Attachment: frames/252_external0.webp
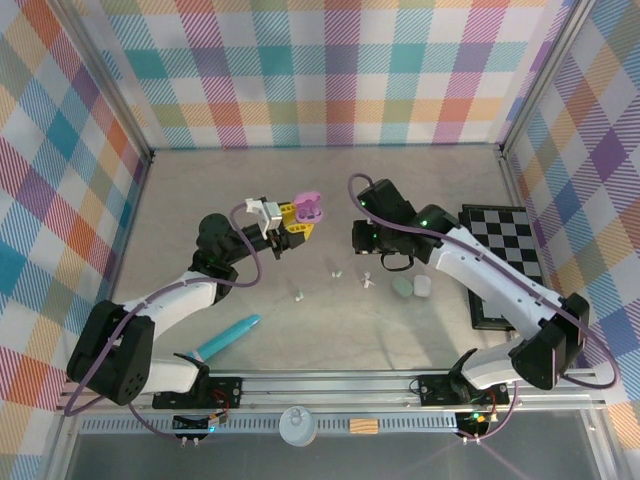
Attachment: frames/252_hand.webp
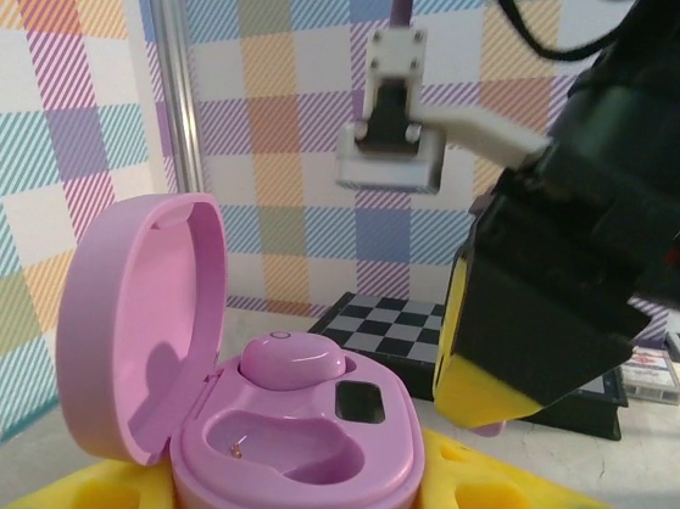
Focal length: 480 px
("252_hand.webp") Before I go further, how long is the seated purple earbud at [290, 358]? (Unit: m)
0.021 m.
